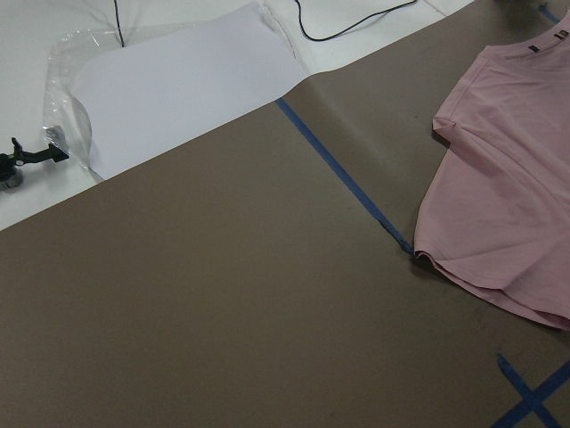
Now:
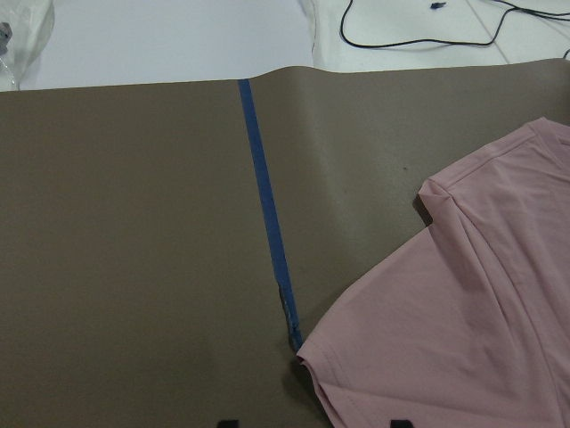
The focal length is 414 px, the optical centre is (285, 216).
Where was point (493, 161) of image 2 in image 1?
[469, 89]
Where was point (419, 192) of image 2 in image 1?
[433, 128]
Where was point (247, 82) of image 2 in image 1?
[281, 100]
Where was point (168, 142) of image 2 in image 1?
[256, 161]
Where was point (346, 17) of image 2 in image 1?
[301, 20]
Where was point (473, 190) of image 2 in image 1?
[465, 113]
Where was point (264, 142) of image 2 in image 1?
[318, 135]
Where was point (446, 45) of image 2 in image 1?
[385, 14]
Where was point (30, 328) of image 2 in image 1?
[247, 304]
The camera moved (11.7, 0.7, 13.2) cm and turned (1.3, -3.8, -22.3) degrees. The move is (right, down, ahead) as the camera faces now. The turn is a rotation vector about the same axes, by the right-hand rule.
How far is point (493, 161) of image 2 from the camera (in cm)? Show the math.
Match in image 1: (469, 89)
Lens distortion: small
Without the rotation = (469, 89) rotated by (-1.3, 3.8, 22.3) degrees = (536, 182)
Parallax in x = 536 − 493 = 43 px
Pixels from centre = 536 − 285 = 251 px
Depth = (focal length × move right − pixels from centre × move ahead) ÷ parallax = (414 × 11.7 − 251 × 13.2) ÷ 43 = (4843.8 − 3313.2) ÷ 43 = 1530.6 ÷ 43 = 35.6 cm
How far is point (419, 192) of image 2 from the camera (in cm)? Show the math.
Match in image 1: (433, 128)
Lens distortion: small
Without the rotation = (433, 128) rotated by (-1.3, 3.8, 22.3) degrees = (485, 205)
Parallax in x = 485 − 419 = 66 px
Pixels from centre = 485 − 285 = 200 px
Depth = (focal length × move right − pixels from centre × move ahead) ÷ parallax = (414 × 11.7 − 200 × 13.2) ÷ 66 = (4843.8 − 2640) ÷ 66 = 2203.8 ÷ 66 = 33.4 cm
